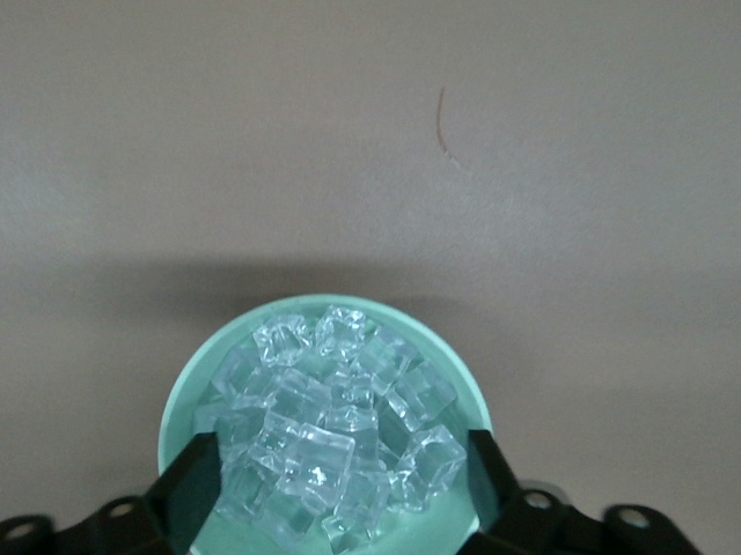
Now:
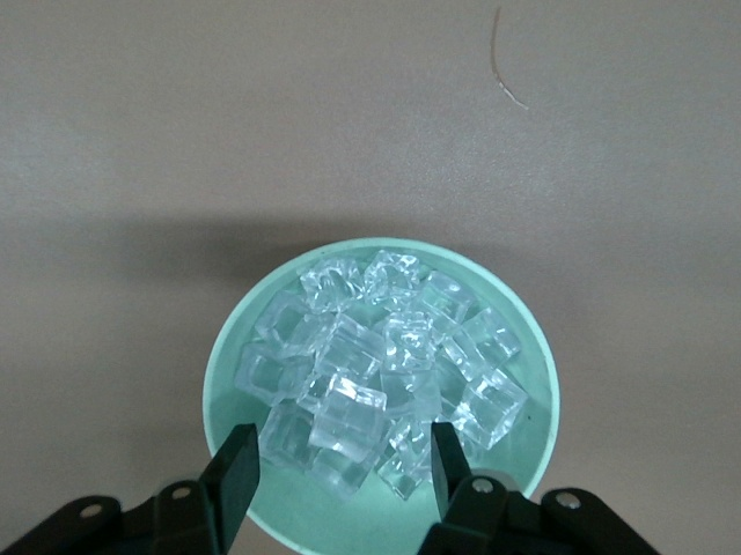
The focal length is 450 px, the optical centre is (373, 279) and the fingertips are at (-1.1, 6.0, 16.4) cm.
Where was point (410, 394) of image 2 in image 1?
[354, 446]
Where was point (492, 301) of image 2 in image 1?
[433, 355]
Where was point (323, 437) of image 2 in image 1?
[272, 486]
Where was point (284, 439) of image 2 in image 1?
[234, 488]
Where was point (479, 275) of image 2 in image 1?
[421, 332]
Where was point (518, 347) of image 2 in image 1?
[455, 398]
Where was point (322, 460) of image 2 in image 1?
[270, 507]
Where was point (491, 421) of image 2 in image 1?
[430, 473]
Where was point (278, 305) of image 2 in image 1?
[233, 361]
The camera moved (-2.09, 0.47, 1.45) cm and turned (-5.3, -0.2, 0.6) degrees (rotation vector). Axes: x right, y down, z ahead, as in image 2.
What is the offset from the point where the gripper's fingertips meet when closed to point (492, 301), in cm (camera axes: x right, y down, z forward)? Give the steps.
Same point in image 1: (433, 355)
Lens distortion: small
Without the rotation = (433, 355) rotated by (5.3, 0.2, -0.6) degrees = (434, 312)
Disparity in x = 434 - 492 = -58 px
Pixels from centre = 434 - 373 = 61 px
Depth = (focal length · move right - pixels from centre · move ahead) / disparity = (450 · (-2.09) - 61 · 1.45) / (-58) = (-940.5 - 88.45) / (-58) = -1028.95 / (-58) = 17.7 cm
Right of the camera = (x - centre x) · depth / focal length = (492 - 373) · 17.7 / 450 = 4.7 cm
Down from the camera = (y - centre y) · depth / focal length = (301 - 279) · 17.7 / 450 = 0.9 cm
From the fingertips = (right, down, depth) - fingertips = (4.7, 0.9, 17.7) - (-1.1, 6.0, 16.4) = (5.8, -5.1, 1.3) cm
Would closing now pinch that exact spot? no
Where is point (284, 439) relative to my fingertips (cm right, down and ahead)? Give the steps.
Same point in image 1: (234, 488)
Lens distortion: small
Without the rotation = (234, 488) rotated by (5.3, 0.2, -0.6) degrees = (243, 441)
Disparity in x = 243 - 284 = -41 px
Pixels from centre = 243 - 373 = -130 px
Depth = (focal length · move right - pixels from centre · move ahead) / disparity = (450 · (-2.09) - (-130) · 1.45) / (-41) = (-940.5 - (-188.5)) / (-41) = -752 / (-41) = 18.3 cm
Right of the camera = (x - centre x) · depth / focal length = (284 - 373) · 18.3 / 450 = -3.6 cm
Down from the camera = (y - centre y) · depth / focal length = (439 - 279) · 18.3 / 450 = 6.5 cm
From the fingertips = (right, down, depth) - fingertips = (-3.6, 6.5, 18.3) - (-1.1, 6.0, 16.4) = (-2.5, 0.5, 1.9) cm
Would closing now pinch that exact spot? no
